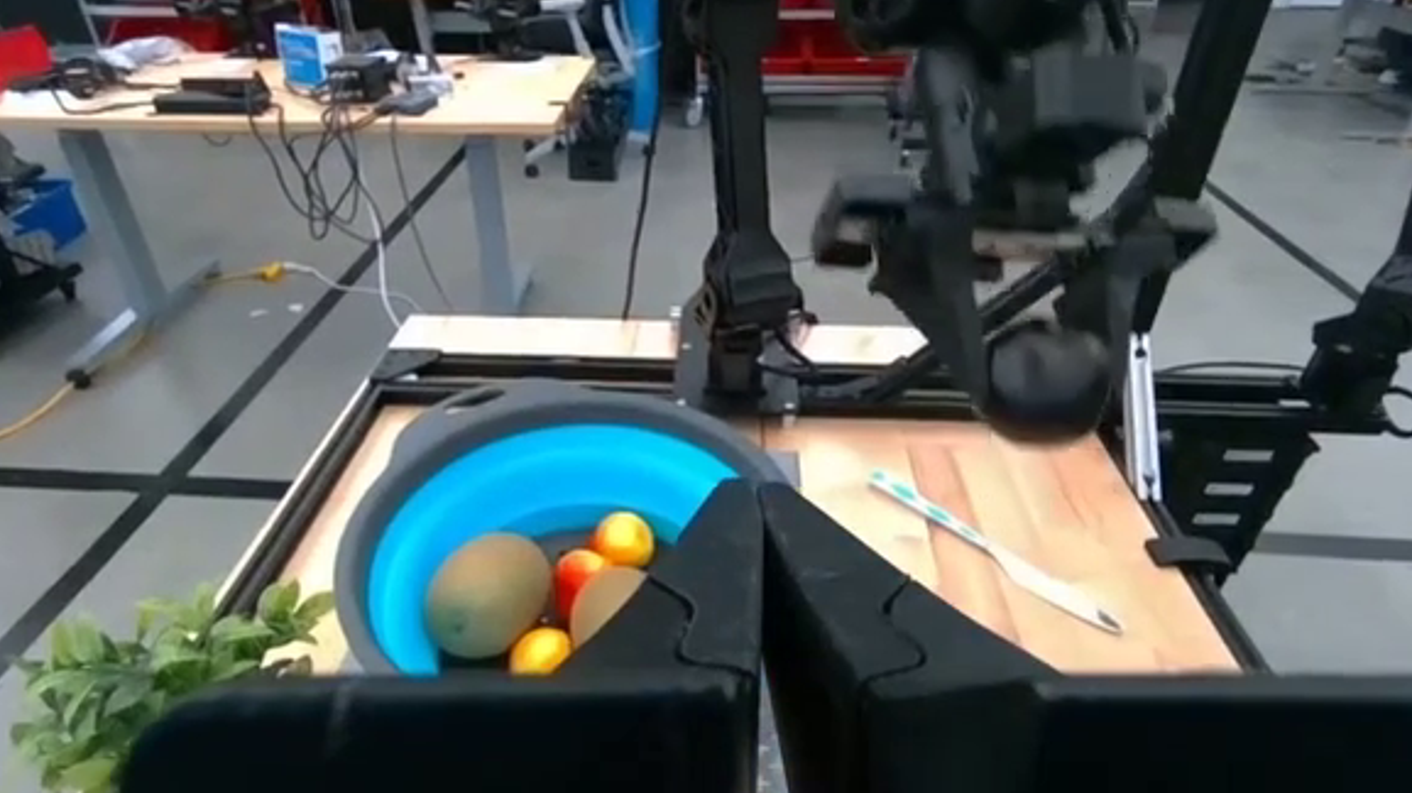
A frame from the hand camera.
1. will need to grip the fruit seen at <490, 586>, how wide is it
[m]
Around 0.063 meters across.
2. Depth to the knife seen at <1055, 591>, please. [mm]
Close to 621 millimeters.
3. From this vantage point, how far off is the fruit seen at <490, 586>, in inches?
I'd estimate 14.1 inches.
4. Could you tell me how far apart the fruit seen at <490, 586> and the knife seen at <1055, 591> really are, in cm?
46.8 centimeters or so.
